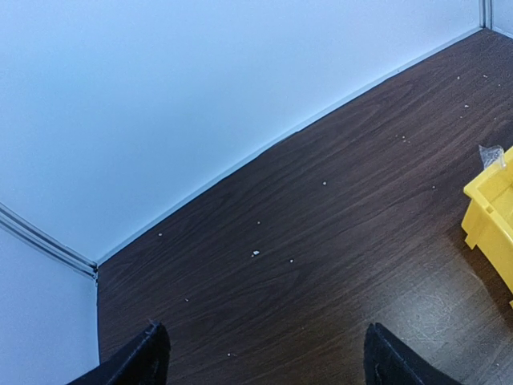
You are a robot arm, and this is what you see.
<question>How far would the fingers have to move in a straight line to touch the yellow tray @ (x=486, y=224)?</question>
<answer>229 mm.</answer>
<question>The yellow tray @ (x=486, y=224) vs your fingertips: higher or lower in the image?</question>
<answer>Higher.</answer>
